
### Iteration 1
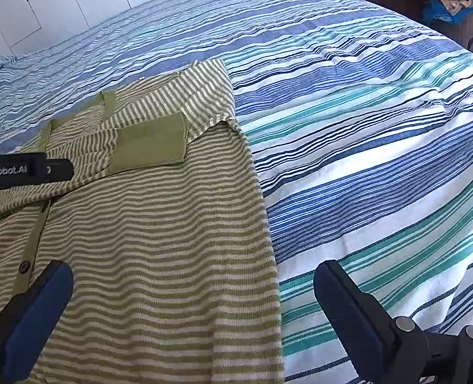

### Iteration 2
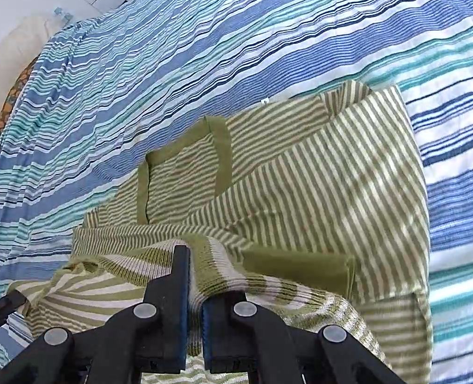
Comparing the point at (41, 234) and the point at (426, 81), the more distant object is the point at (41, 234).
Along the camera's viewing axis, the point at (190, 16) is 60.5 centimeters out.
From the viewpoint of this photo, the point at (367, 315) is 16.7 centimeters away.
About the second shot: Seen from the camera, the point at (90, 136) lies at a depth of 59.3 centimeters.
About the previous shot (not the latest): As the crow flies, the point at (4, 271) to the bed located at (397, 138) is 41.2 centimeters.
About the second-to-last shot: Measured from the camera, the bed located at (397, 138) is 23.7 centimeters away.
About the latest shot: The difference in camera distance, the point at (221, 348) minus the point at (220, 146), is -24.2 centimeters.
